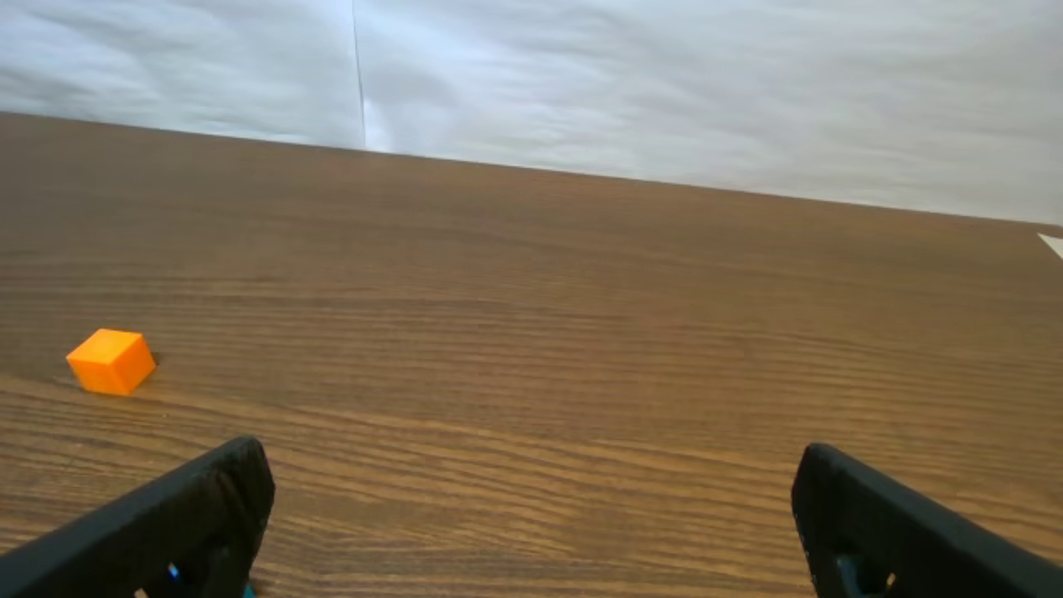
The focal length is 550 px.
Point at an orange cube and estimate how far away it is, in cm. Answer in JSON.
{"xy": [112, 364], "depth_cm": 30.1}
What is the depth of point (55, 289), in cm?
38.7
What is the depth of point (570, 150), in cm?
61.2
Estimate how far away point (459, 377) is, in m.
0.35
